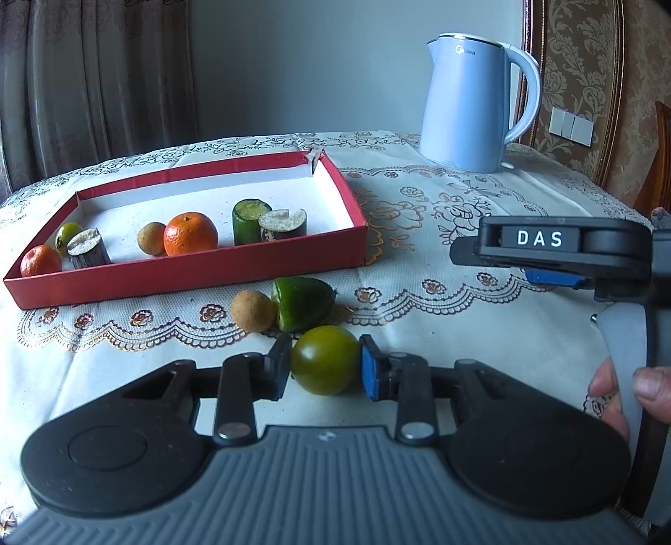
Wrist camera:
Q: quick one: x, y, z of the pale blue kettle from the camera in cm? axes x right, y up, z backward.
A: (22.9, 24.8, -40.0)
